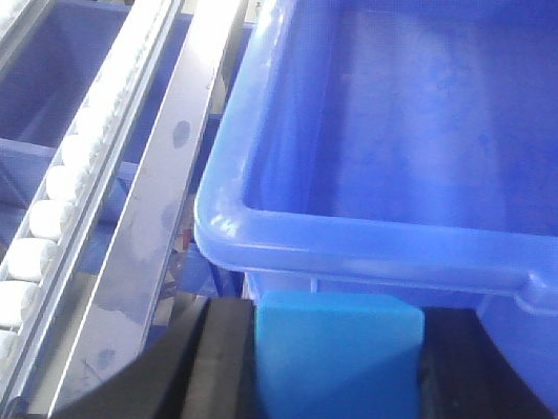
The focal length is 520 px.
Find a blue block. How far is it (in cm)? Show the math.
Location: (337, 355)
Edges: (257, 382), (416, 388)
Span in the image = sqrt((416 - 257)^2 + (388 - 382)^2) = 159 px
Real span: about 3.1 cm
Depth = focal length * real span / span in the image = 520 * 3.1 / 159 = 10.1 cm
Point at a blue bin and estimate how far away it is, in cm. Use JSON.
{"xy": [458, 153], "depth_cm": 44.5}
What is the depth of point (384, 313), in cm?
9.9
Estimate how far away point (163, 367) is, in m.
0.084
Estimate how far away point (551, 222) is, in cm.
40.1
